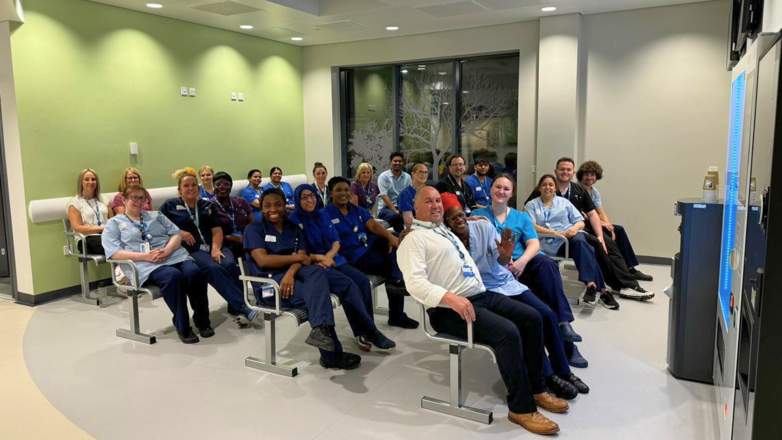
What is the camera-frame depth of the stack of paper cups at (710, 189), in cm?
334.6
